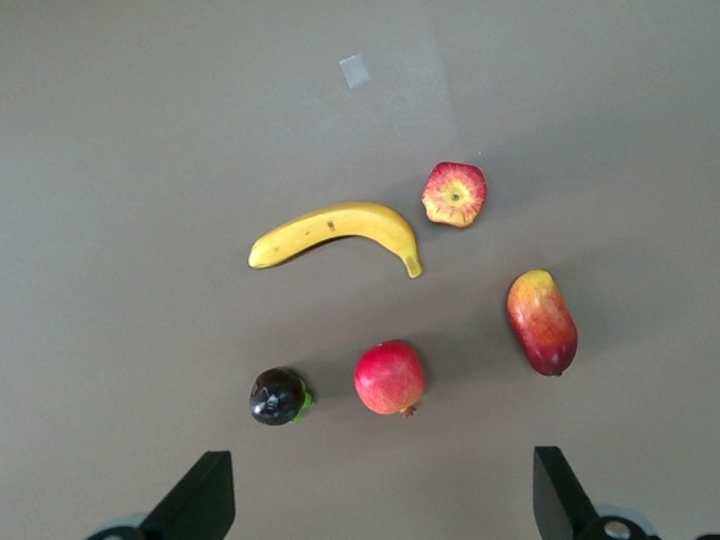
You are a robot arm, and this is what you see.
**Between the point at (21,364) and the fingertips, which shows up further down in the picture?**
The fingertips

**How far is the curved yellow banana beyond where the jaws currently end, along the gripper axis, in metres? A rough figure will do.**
About 0.39 m

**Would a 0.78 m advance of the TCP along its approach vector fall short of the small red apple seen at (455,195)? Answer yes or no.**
No

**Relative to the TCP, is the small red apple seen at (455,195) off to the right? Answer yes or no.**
Yes

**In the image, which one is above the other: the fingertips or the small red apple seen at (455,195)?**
The small red apple seen at (455,195)

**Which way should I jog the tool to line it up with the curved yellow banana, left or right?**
Left

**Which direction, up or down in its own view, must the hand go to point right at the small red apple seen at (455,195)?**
Up

